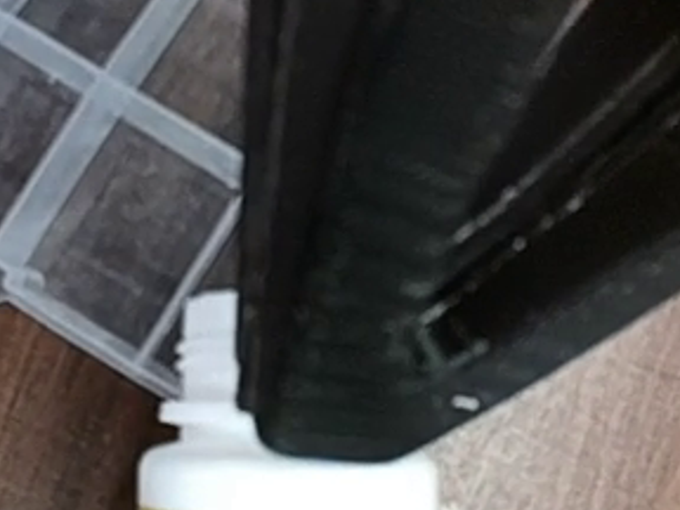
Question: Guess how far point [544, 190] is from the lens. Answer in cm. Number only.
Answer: 6.2

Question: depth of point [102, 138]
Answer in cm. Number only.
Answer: 11.8

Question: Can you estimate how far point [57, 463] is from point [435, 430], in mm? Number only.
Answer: 72

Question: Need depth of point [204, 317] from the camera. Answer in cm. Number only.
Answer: 8.2

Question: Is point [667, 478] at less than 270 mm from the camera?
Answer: yes

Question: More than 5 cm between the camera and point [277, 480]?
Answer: yes

